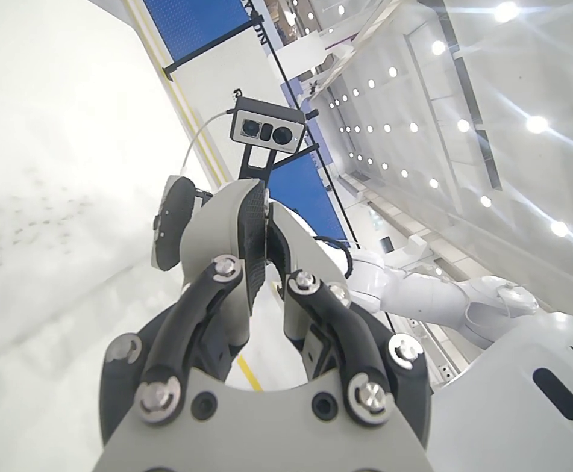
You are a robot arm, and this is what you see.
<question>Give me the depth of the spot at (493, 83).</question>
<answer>3812 millimetres</answer>
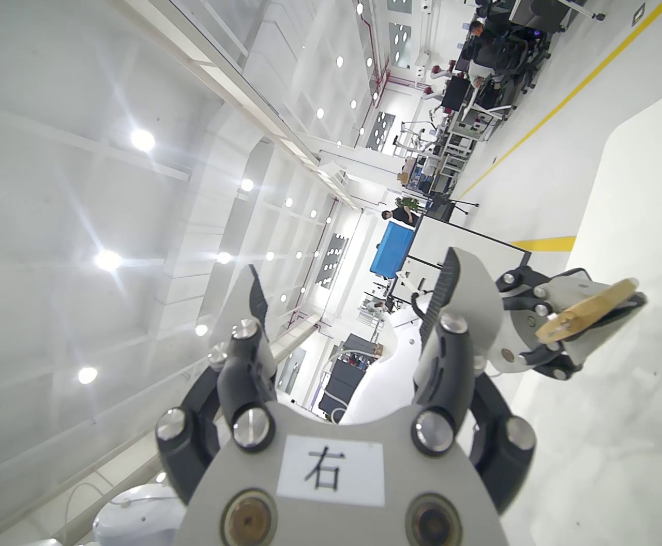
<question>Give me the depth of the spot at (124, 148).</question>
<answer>2472 millimetres</answer>
